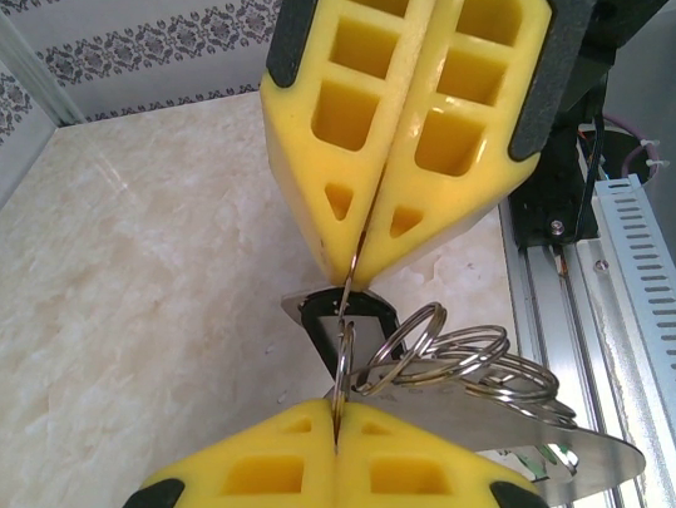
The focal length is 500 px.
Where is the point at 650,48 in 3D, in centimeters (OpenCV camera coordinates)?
(36.7, -24.2, 57.4)

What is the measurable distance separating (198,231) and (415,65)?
1.730 feet

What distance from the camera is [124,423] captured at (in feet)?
1.460

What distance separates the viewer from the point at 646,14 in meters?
0.118

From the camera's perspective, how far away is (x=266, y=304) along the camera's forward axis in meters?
0.488

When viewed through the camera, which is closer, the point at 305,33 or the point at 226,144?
the point at 305,33

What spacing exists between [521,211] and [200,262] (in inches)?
13.39

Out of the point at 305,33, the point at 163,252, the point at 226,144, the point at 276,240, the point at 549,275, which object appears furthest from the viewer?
the point at 226,144

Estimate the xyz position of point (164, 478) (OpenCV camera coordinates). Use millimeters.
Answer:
(-23, 30, 65)

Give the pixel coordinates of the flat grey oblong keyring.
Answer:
(566,453)

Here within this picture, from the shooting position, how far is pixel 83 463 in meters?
0.430

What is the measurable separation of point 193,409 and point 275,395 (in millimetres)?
76

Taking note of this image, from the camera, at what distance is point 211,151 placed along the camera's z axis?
0.681 metres

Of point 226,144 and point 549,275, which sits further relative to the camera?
point 226,144

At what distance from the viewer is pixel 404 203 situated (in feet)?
0.288

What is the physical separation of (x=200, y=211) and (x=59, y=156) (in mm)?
352

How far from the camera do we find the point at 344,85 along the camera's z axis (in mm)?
86

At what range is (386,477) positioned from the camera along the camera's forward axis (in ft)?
0.242
